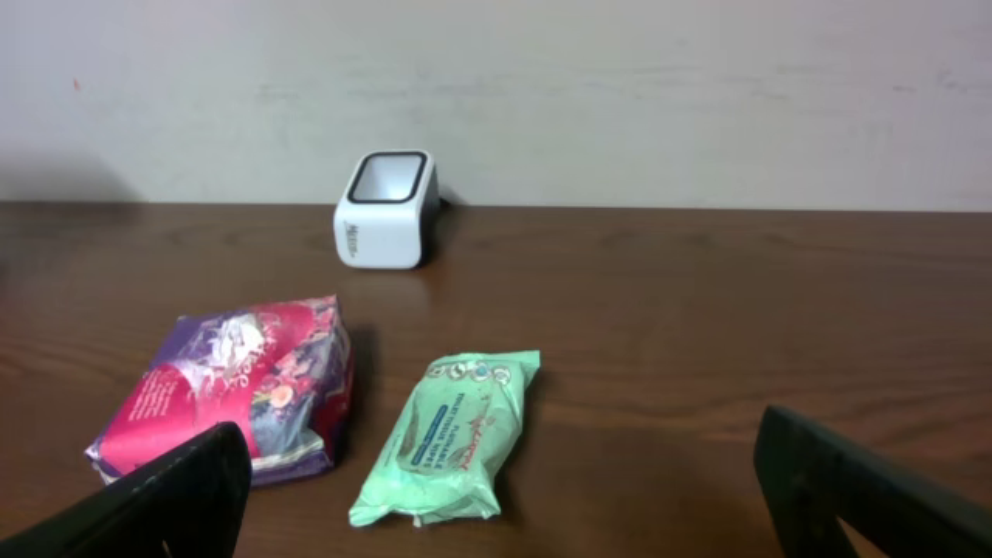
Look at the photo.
<question>Viewed upside down, would the green packet located at (x=428, y=482) look lower in the photo than the white box scanner?</question>
<answer>no</answer>
<question>Lowering the maximum range of a depth filter until one of the white box scanner or the green packet located at (x=428, y=482) is dropped, which goes first?</question>
<answer>the white box scanner</answer>
<question>With the picture turned half a revolution, where would the gripper lie relative to the white box scanner, left or right?</question>
<answer>left</answer>
<question>Trimming the image from the top edge downward, which of the white box scanner or the green packet located at (x=428, y=482) stays visible longer?</question>
<answer>the green packet</answer>
